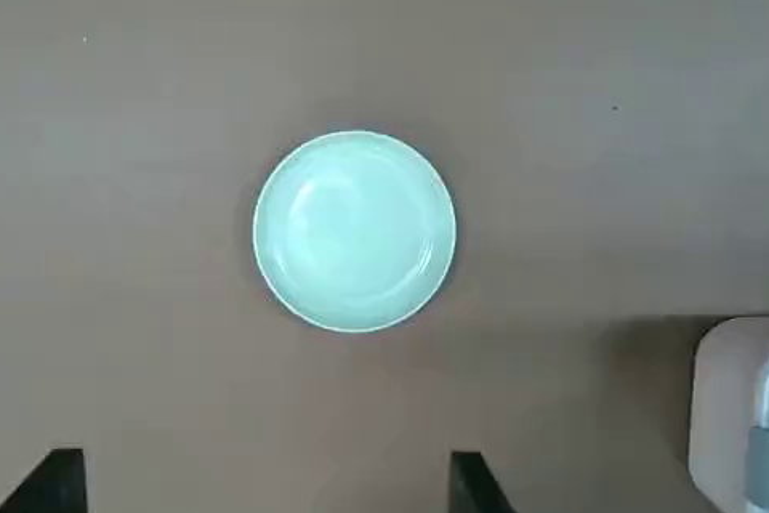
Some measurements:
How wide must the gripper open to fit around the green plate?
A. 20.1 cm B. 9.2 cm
A. 20.1 cm
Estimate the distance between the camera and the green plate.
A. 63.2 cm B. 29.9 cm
A. 63.2 cm
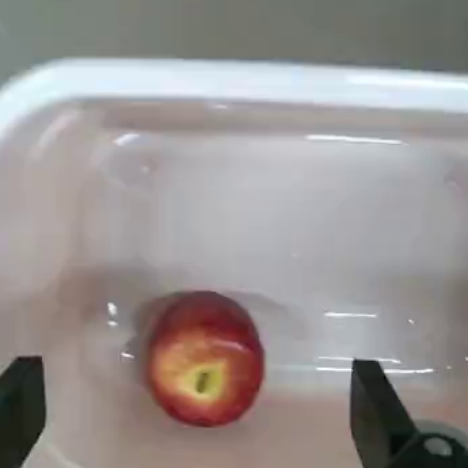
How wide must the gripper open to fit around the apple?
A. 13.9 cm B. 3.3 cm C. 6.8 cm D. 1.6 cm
C. 6.8 cm
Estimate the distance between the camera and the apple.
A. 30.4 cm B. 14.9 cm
A. 30.4 cm
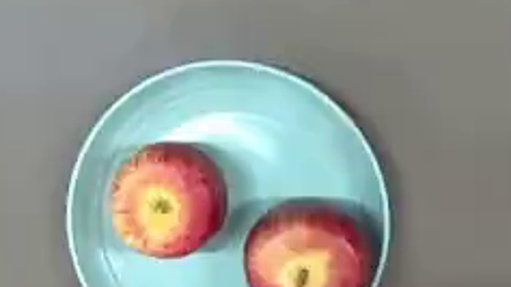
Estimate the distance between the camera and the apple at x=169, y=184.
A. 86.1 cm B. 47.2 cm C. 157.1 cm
B. 47.2 cm
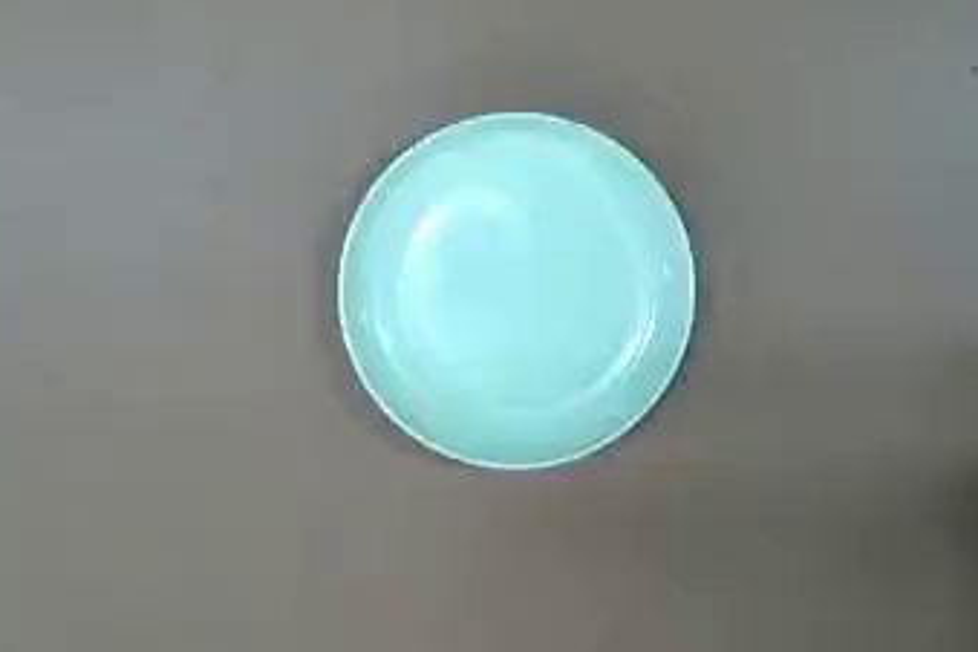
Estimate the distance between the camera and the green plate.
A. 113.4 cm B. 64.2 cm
B. 64.2 cm
